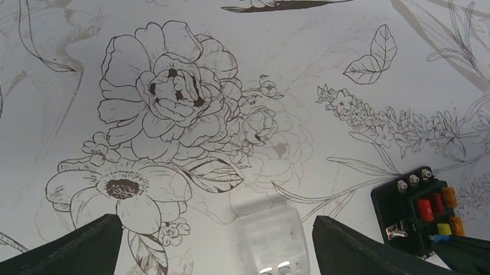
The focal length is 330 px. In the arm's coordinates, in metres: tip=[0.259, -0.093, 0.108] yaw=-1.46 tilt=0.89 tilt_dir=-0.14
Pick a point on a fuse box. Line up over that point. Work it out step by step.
Fuse box: at (416, 210)
Going straight down, the gripper lands at: (172, 202)
Error right in the image ≈ 0.213 m
Error up in the image ≈ -0.012 m
Image right, in the arm's axes = (cos(yaw), sin(yaw)) = (cos(-1.46), sin(-1.46)) = (0.111, -0.994)
Image up, in the arm's axes = (-sin(yaw), cos(yaw)) = (0.994, 0.111)
Move = error right · image right + error up · image up = 0.213 · (0.111, -0.994) + (-0.012) · (0.994, 0.111) = (0.012, -0.213) m
Goal = tip + move = (0.259, -0.093) + (0.012, -0.213) = (0.271, -0.306) m
Distance to move = √(0.012² + (-0.213)²) = 0.213 m
Lined up before moving (within 0.02 m)? 0.213 ≥ 0.02, so no
